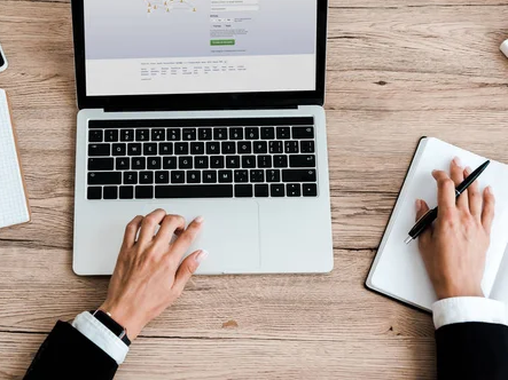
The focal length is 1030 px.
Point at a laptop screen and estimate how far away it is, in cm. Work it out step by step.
Pixel: (200, 24)
Edges: (85, 29), (314, 20)
Apparent span = √((314 - 85)² + (29 - 20)²) = 229 px
Actual span ≈ 27.7 cm
Depth = focal length × actual span / apparent span = 1030 × 27.7 / 229 = 124.6 cm
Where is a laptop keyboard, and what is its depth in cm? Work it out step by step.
Pixel: (202, 159)
Edges: (87, 159), (314, 157)
Apparent span = √((314 - 87)² + (159 - 157)²) = 227 px
Actual span ≈ 27.6 cm
Depth = focal length × actual span / apparent span = 1030 × 27.6 / 227 = 125.2 cm
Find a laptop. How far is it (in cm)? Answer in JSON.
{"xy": [204, 100], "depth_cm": 126.1}
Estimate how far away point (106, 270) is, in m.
1.228
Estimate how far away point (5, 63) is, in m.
1.302
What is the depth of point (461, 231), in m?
1.202
